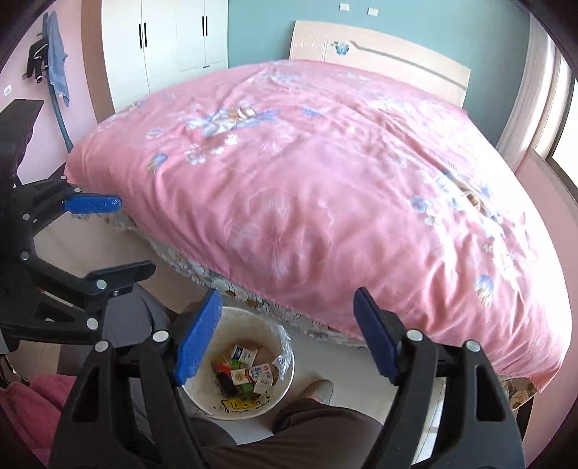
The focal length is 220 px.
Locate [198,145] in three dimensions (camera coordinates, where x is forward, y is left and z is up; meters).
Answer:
(0.404, 0.181, 0.187)

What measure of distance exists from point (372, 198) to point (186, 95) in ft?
2.698

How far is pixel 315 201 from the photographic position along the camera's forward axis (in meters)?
0.302

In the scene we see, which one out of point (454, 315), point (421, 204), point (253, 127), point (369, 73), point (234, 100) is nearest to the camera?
point (454, 315)

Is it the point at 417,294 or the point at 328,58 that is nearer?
the point at 417,294

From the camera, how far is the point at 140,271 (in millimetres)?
129

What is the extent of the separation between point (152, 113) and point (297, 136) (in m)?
0.528

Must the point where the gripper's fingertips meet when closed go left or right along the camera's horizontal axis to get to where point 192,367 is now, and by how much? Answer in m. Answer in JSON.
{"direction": "left", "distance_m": 0.038}

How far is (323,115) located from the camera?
1.755 ft

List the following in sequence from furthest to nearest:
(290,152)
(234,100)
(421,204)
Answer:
(234,100) > (290,152) > (421,204)

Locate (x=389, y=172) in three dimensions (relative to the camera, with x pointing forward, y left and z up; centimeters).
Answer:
(37.0, -19.2, 12.0)

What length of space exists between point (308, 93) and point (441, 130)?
56.9 cm

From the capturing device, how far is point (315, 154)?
1.257ft

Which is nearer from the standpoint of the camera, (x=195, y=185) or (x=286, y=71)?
(x=195, y=185)

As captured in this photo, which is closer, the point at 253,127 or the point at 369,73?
the point at 253,127

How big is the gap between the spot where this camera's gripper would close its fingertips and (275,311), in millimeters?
340

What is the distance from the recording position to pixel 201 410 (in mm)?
303

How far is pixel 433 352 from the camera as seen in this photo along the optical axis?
0.200ft

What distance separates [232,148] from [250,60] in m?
2.555

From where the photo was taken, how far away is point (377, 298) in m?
0.268

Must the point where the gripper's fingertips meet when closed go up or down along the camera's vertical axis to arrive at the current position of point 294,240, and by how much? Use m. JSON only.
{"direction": "up", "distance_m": 0.031}

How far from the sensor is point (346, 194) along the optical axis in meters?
0.314

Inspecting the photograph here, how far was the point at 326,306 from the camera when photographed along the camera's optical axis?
0.309 m

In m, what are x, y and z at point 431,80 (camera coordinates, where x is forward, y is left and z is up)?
(1.321, -1.336, 1.436)

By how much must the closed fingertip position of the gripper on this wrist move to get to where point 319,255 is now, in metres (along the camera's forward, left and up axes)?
(0.158, -0.041, 0.012)

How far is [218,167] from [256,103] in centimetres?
37.6

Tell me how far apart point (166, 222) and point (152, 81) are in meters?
2.038
